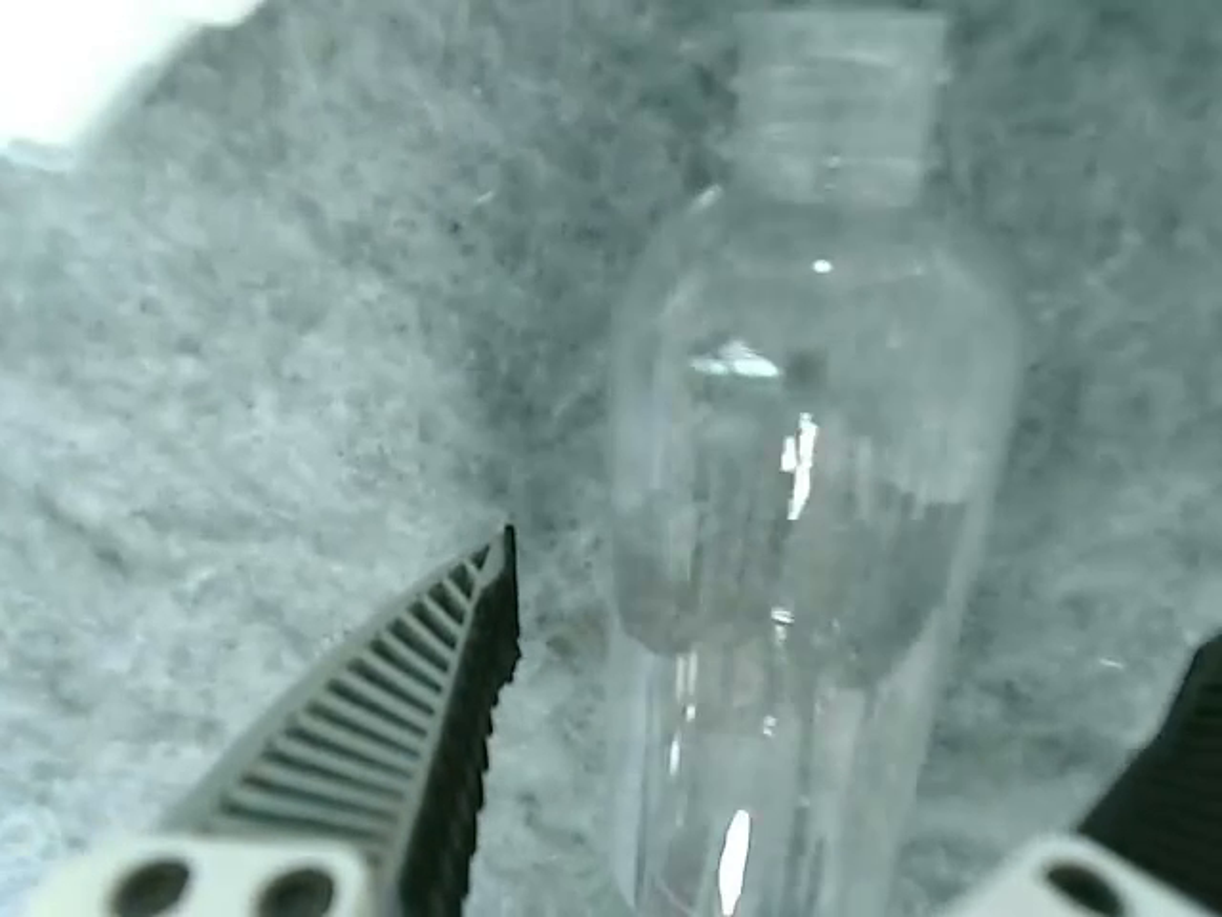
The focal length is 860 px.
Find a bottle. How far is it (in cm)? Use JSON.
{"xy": [816, 371], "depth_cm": 11.7}
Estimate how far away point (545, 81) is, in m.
0.10
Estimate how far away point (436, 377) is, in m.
0.12
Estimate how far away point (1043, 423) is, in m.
0.13
